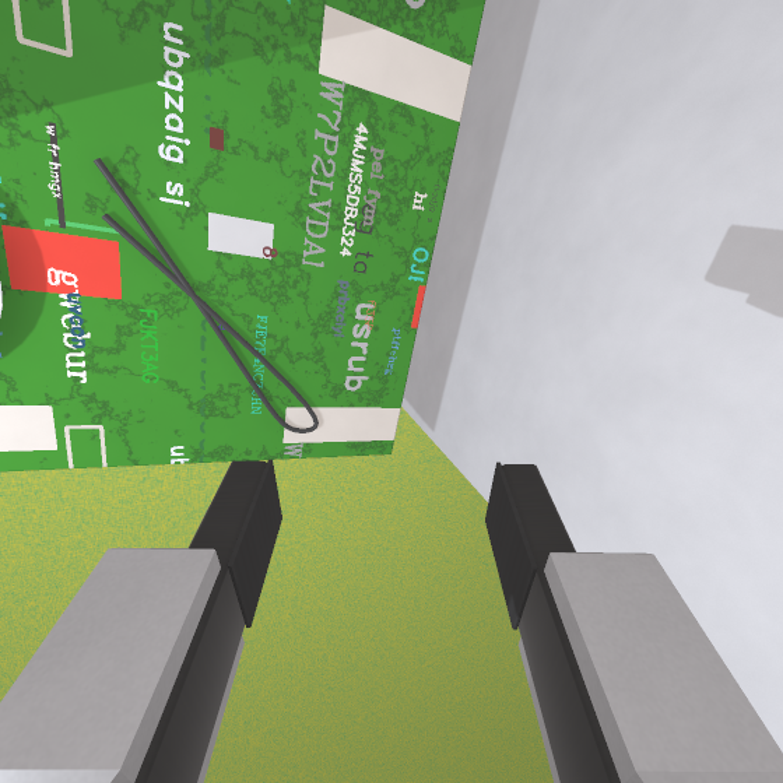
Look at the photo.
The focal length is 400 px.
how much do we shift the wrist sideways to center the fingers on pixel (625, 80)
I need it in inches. 7.3 inches right.
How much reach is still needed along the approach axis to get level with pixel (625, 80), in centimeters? 31.2 centimeters.
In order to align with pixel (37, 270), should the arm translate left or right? Left.
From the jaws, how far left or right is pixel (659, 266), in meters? 0.193 meters right.
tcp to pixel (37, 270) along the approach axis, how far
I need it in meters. 0.226 meters.
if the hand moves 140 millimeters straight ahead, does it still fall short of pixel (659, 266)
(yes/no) Yes.
